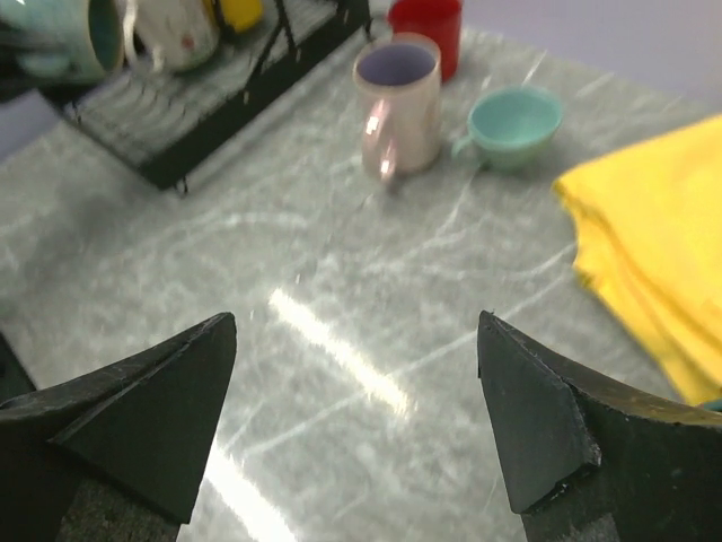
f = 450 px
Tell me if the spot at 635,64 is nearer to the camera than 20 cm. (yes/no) no
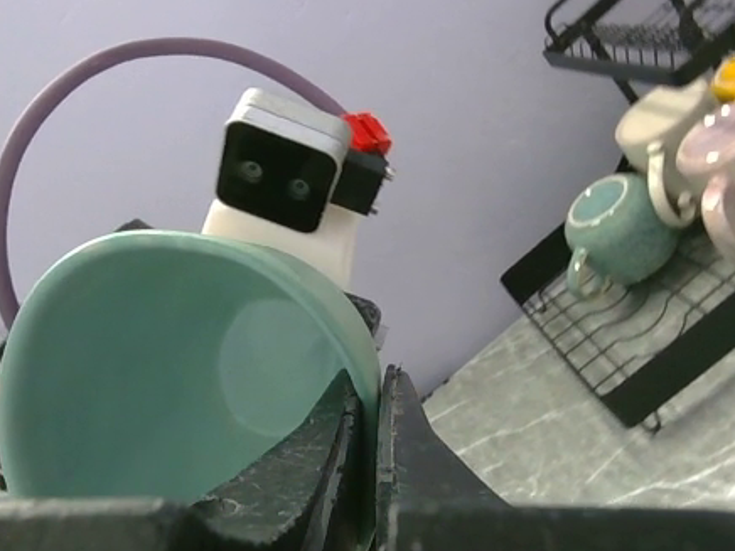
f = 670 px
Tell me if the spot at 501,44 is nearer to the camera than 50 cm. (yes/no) no
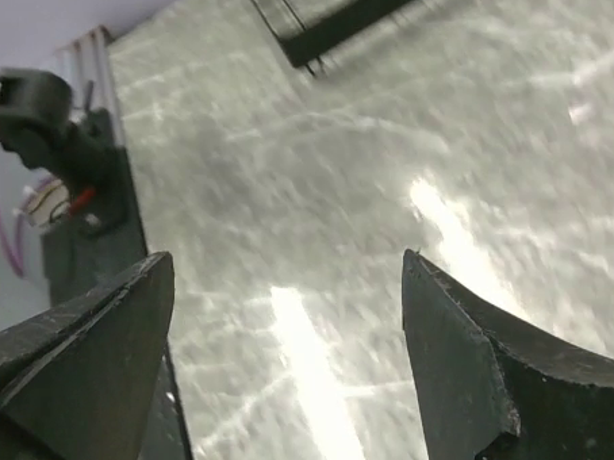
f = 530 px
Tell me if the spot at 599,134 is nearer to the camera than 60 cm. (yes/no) yes
